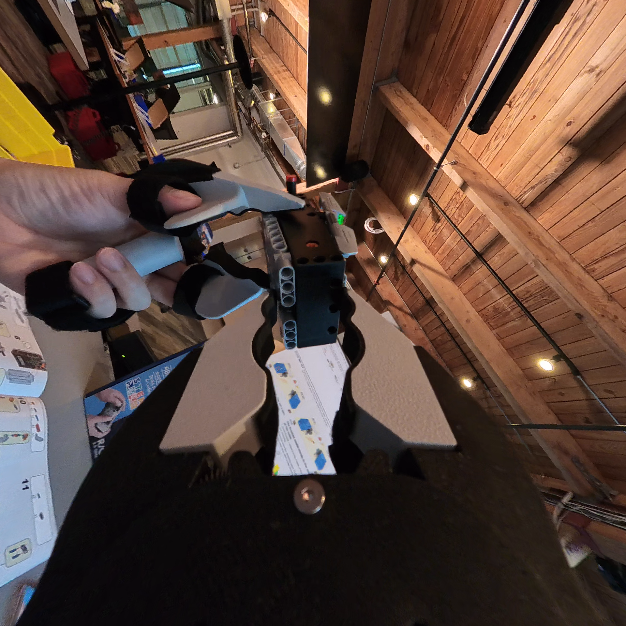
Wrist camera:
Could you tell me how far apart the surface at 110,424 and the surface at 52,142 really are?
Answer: 0.55 m
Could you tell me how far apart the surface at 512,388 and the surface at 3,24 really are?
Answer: 6.05 m
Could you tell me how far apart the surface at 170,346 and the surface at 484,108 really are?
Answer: 3.58 m
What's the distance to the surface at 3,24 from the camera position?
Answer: 2.35 m
